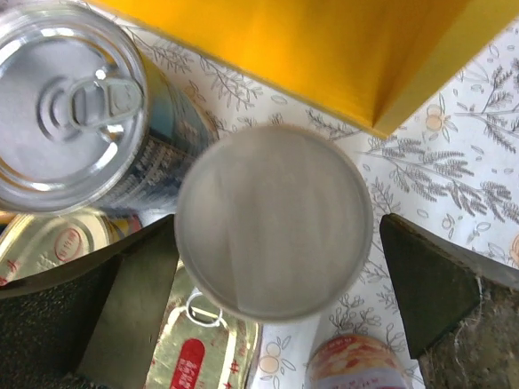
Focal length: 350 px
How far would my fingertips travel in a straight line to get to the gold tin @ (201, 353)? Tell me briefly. approx 9.9 centimetres
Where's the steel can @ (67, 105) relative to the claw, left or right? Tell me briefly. Left for the steel can @ (67, 105).
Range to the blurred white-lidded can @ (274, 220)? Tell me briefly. About 11.2 centimetres.
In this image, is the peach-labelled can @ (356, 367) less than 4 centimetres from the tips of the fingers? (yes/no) no
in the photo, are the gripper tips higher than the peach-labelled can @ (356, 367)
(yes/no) Yes.
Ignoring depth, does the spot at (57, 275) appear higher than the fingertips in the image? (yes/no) No.
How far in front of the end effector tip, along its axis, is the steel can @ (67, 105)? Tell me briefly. Looks like 2.8 centimetres.
